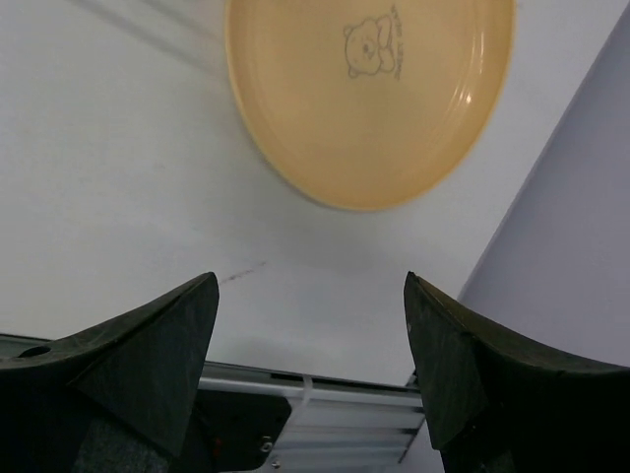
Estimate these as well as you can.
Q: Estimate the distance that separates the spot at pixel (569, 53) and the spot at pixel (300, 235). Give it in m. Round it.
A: 0.29
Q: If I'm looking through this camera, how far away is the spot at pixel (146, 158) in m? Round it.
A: 0.21
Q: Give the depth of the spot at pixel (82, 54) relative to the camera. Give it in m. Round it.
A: 0.18
